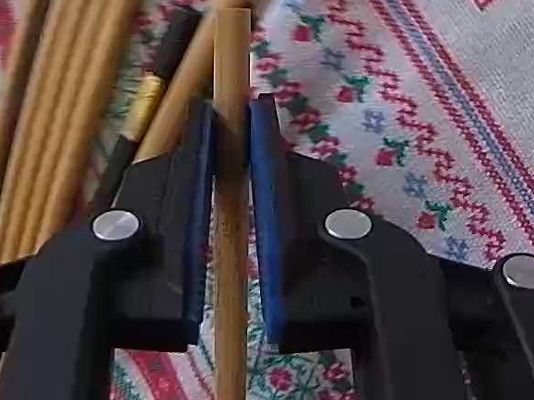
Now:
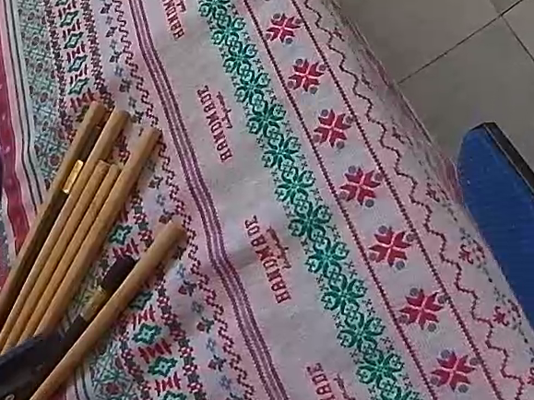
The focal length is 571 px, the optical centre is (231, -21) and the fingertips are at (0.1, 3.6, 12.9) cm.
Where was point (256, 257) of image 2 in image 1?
out of view
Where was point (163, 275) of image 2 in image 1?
[259, 20]
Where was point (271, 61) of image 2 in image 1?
out of view
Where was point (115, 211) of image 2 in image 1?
out of view
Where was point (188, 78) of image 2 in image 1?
out of view
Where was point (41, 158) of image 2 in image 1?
out of view
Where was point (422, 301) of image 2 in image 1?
out of view
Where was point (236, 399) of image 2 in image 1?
[440, 211]
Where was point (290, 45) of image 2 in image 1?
out of view
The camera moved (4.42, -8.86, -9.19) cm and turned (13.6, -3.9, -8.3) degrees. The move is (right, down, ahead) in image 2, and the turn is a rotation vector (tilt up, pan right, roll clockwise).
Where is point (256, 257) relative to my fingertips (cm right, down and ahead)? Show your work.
Match in image 1: out of view, so can't triangulate
Depth by eye ≈ 22.2 cm
Right of the camera ≈ 1.1 cm
Down from the camera ≈ 11.8 cm
From the fingertips = (right, down, depth) − fingertips = (1.1, 11.8, 22.2) − (0.1, 3.6, 12.9) = (1.0, 8.2, 9.3) cm
Between the fingers? no
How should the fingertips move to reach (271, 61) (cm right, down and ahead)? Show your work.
Match in image 1: out of view, so can't triangulate
Depth by eye ≈ 26.4 cm
Right of the camera = (x − centre x) × depth ÷ focal length = (271 − 231) × 26.4 ÷ 571 = 1.8 cm
Down from the camera = (y − centre y) × depth ÷ focal length = (61 − (-21)) × 26.4 ÷ 571 = 3.8 cm
From the fingertips = (right, down, depth) − fingertips = (1.8, 3.8, 26.4) − (0.1, 3.6, 12.9) = (1.7, 0.2, 13.5) cm
Between the fingers? no
